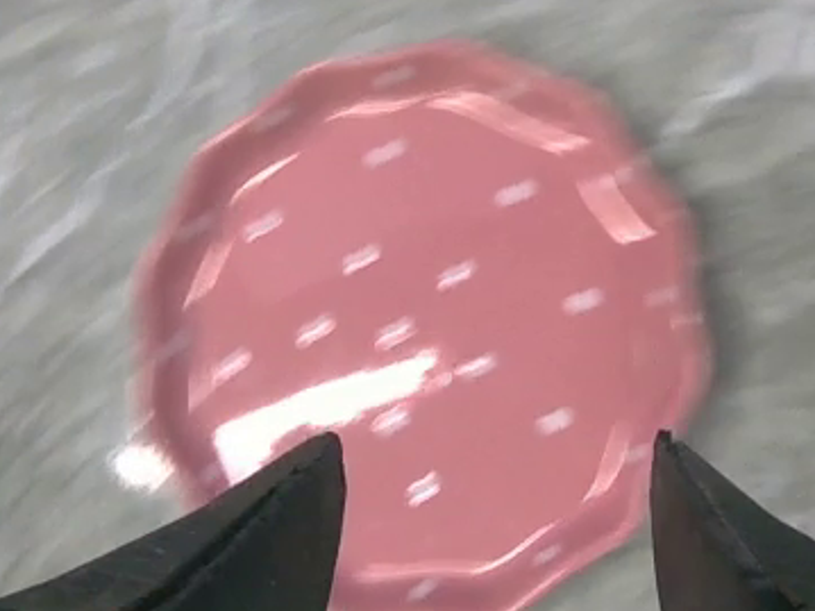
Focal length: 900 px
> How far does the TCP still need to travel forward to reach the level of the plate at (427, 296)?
12.9 centimeters
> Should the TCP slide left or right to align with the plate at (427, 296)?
left
